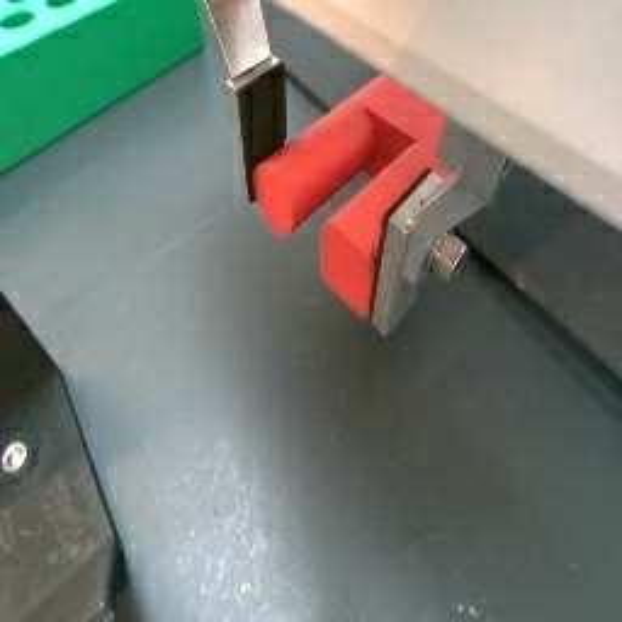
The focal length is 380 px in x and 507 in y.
Estimate the camera's range to the spot at pixel (219, 108). (in cm) Format: JSON
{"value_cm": 28.8}
What's the camera's distance to the spot at pixel (326, 125), in cm? Format: JSON
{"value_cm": 15.9}
distance camera the spot at pixel (336, 421)
(in cm) Format: JSON
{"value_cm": 17.3}
What's the distance to the spot at pixel (572, 127) from the camera position, in cm? Format: JSON
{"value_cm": 5.8}
Give the depth of the spot at pixel (317, 577) relative to the camera. (in cm) Format: JSON
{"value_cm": 14.4}
